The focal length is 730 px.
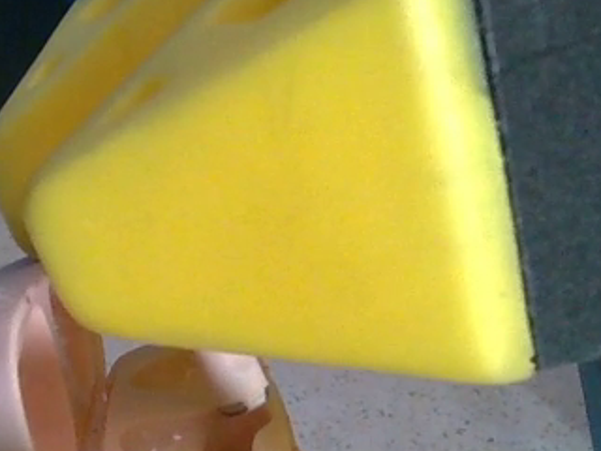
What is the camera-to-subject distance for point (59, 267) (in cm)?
5.9

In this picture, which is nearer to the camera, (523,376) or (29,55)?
(523,376)

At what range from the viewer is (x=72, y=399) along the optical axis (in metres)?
0.067

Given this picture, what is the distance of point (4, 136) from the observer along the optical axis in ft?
0.240

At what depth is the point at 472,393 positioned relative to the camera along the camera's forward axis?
1.425 feet

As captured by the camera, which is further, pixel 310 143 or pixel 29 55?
pixel 29 55

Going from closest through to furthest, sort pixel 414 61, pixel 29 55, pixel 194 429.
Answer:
1. pixel 414 61
2. pixel 194 429
3. pixel 29 55

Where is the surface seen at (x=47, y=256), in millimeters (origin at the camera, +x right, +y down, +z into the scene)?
(-21, 3, 59)

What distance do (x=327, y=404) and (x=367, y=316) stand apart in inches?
14.13

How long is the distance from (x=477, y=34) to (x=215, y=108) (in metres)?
0.018

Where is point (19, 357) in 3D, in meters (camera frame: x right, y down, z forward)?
(-0.023, 0.011, 0.058)

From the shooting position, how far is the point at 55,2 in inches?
26.51

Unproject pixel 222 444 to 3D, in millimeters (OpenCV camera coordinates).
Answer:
(-8, 22, 74)

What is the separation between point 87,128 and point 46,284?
0.058 ft

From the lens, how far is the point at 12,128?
0.073m

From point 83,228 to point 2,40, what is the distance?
725mm

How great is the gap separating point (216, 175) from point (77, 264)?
0.015 meters

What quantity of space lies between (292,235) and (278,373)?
377 millimetres

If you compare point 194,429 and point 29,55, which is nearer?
point 194,429

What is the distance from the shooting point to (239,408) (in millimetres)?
77

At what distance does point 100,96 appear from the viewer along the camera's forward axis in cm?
7.6

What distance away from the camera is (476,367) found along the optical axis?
5.7 cm

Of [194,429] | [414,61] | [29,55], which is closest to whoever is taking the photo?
[414,61]
